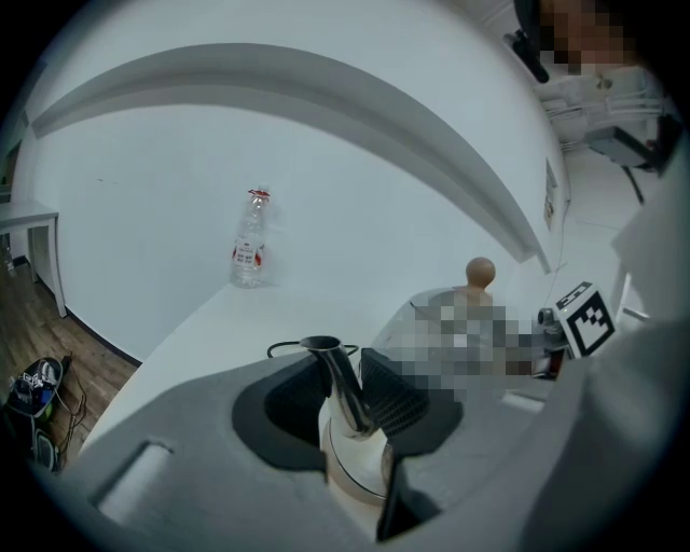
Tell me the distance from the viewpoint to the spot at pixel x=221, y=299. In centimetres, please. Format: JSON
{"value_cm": 36}
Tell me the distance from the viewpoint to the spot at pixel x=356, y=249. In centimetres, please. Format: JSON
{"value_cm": 57}
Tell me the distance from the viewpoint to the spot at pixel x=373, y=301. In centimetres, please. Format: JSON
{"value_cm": 65}
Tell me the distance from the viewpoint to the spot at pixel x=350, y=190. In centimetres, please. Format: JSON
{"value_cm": 51}
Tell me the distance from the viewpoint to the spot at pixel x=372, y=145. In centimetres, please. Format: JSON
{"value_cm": 48}
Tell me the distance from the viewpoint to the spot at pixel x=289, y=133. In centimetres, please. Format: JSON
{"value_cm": 41}
